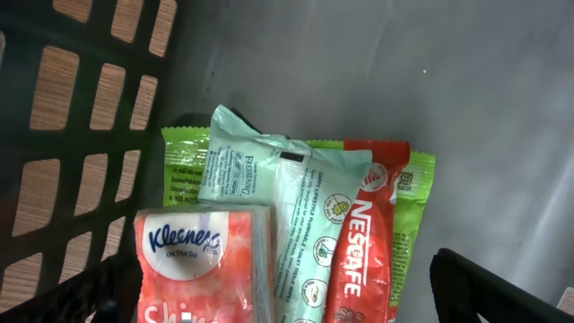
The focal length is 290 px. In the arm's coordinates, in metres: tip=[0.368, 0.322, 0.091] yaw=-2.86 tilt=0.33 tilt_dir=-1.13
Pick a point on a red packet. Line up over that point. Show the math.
Red packet: pixel (360, 283)
Spot straight below the gripper: (290, 223)
Offset right in the picture ~ 0.033 m
Offset up in the picture ~ -0.028 m
Picture right, in the arm's axes = (cos(yaw), sin(yaw)) = (cos(-2.86), sin(-2.86)) = (-0.961, -0.278)
Picture up, in the arm's axes = (-sin(yaw), cos(yaw)) = (0.278, -0.961)
Move = offset right * picture right + offset up * picture up = 0.033 * (-0.961, -0.278) + (-0.028) * (0.278, -0.961) = (-0.039, 0.018) m
Target = tip + move = (0.368, 0.322) + (-0.039, 0.018) = (0.329, 0.340) m
Length of the move = sqrt((-0.039)**2 + 0.018**2) = 0.043 m
Lined up already (within 0.02 m)? 0.043 >= 0.02, so no
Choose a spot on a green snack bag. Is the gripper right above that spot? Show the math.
Green snack bag: pixel (417, 175)
Spot straight below the gripper: (290, 223)
Offset right in the picture ~ 0.064 m
Offset up in the picture ~ 0.021 m
Picture right, in the arm's axes = (cos(yaw), sin(yaw)) = (cos(-2.86), sin(-2.86)) = (-0.961, -0.278)
Picture up, in the arm's axes = (-sin(yaw), cos(yaw)) = (0.278, -0.961)
Move = offset right * picture right + offset up * picture up = 0.064 * (-0.961, -0.278) + 0.021 * (0.278, -0.961) = (-0.056, -0.038) m
Target = tip + move = (0.368, 0.322) + (-0.056, -0.038) = (0.312, 0.284) m
Length of the move = sqrt((-0.056)**2 + (-0.038)**2) = 0.068 m
Lined up (within 0.02 m)? 0.068 >= 0.02, so no
